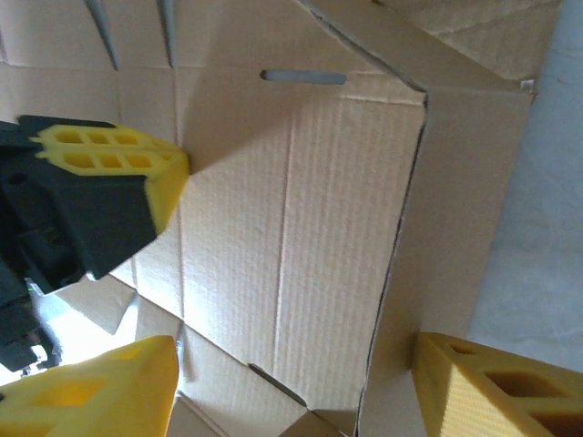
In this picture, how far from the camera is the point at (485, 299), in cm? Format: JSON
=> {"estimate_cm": 11.9}
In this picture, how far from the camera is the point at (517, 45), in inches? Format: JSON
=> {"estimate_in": 3.8}
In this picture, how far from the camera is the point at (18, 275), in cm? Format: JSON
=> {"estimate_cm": 12.3}
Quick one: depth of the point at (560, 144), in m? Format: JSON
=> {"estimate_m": 0.097}
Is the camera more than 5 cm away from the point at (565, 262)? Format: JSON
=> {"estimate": true}
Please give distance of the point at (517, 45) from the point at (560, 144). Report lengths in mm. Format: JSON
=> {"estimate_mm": 29}
